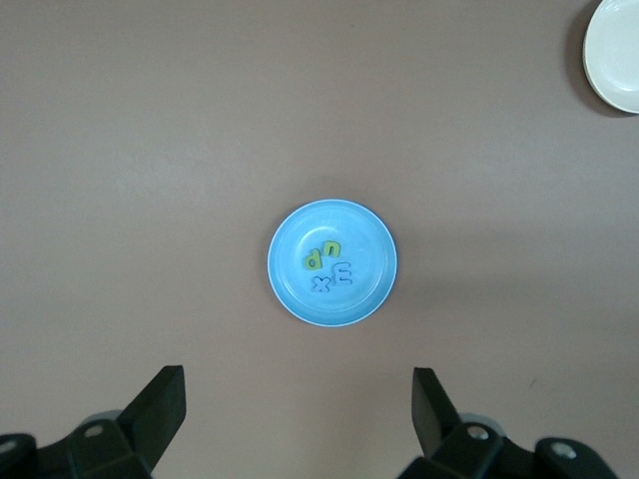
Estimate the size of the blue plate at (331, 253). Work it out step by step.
True size ≈ 20.0 cm
Edges: (268, 263), (396, 263)
Size in the image = 396 - 268 = 128 px
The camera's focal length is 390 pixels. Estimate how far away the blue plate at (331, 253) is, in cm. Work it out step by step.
Depth = focal length * true size / size in the image = 390 * 20.0 / 128 = 60.9 cm
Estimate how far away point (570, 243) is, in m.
0.636
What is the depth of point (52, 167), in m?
0.588
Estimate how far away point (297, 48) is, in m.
0.583
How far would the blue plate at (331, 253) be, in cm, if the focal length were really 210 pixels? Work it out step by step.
Depth = focal length * true size / size in the image = 210 * 20.0 / 128 = 32.8 cm
